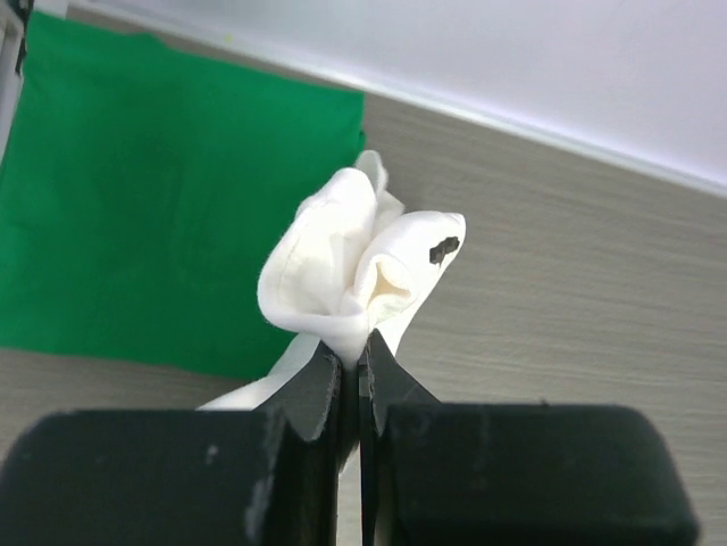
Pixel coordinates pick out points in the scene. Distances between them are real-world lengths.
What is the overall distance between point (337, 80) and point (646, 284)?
367 millimetres

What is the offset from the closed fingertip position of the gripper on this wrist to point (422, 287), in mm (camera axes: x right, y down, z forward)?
(24, -14, 15)

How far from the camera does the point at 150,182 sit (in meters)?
0.318

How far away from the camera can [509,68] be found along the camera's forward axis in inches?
13.33

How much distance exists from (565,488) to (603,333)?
0.466 metres

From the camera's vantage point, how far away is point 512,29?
29.2 cm

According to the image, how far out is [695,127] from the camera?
389 mm

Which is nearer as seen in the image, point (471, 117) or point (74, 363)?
point (74, 363)

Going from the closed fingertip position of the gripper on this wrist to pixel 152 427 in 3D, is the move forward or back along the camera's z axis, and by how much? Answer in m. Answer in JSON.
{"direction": "back", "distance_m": 0.116}

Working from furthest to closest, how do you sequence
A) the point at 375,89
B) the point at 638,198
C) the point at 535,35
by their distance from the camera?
1. the point at 638,198
2. the point at 375,89
3. the point at 535,35

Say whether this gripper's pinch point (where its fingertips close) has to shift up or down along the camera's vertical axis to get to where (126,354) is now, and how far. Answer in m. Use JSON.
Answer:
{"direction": "down", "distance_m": 0.036}

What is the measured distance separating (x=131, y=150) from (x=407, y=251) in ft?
0.825

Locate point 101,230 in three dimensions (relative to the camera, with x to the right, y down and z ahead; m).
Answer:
(-0.183, -0.031, 0.307)

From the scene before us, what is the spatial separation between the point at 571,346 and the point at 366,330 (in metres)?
0.361

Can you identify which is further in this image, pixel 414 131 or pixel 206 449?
pixel 414 131

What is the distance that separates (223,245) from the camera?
331 mm

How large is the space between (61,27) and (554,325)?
462 mm

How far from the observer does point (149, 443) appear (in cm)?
3.2

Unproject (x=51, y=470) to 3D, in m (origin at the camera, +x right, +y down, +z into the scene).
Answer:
(-0.022, 0.014, 0.031)

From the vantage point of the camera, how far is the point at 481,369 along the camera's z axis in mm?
400

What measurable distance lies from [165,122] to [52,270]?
0.128 metres

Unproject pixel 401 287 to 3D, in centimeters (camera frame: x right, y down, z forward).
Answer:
(1.3, 0.4, 15.4)

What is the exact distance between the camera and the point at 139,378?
0.327m

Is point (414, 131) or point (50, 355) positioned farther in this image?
point (414, 131)

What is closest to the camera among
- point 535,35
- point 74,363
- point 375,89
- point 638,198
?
point 535,35

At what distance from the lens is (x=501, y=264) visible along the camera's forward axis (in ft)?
1.346

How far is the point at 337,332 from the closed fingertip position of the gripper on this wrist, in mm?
25
